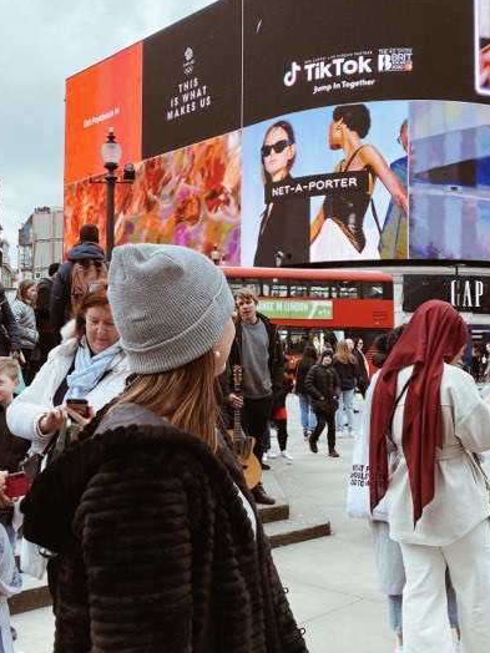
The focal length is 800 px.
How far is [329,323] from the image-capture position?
28.6 metres

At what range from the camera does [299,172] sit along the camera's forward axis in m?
47.7

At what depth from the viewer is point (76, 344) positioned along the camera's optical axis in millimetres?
3372

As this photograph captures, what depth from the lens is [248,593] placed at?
4.77 feet

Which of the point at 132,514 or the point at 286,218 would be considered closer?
the point at 132,514

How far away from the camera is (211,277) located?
152cm

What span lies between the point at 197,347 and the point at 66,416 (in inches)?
60.7

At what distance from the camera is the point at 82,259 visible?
5790mm

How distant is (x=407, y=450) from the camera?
3580mm

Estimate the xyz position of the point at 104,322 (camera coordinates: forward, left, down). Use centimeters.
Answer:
(318, 56, -2)

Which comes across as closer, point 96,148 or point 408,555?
point 408,555

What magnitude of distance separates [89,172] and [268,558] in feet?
226

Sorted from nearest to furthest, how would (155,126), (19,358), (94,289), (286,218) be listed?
(94,289), (19,358), (286,218), (155,126)

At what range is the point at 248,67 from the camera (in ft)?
172

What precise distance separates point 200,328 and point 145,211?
5967 cm

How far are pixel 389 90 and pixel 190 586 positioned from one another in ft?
155

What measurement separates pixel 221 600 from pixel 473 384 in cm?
227

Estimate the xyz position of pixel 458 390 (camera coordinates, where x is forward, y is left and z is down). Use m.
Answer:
(3.50, -0.94, 0.28)

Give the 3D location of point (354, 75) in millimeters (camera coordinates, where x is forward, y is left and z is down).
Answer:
(46791, -6437, -14741)

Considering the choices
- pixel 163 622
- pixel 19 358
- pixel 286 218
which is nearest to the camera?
pixel 163 622

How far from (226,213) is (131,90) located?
1874cm

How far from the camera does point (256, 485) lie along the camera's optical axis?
7017 mm

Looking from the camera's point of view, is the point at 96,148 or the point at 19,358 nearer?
the point at 19,358
